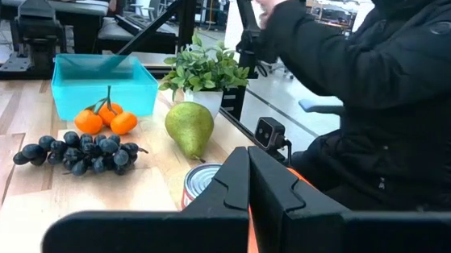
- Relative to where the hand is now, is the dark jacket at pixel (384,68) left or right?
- Confirmed: right.
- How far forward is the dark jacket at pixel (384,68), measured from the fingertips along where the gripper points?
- That'd be 32.9 cm.
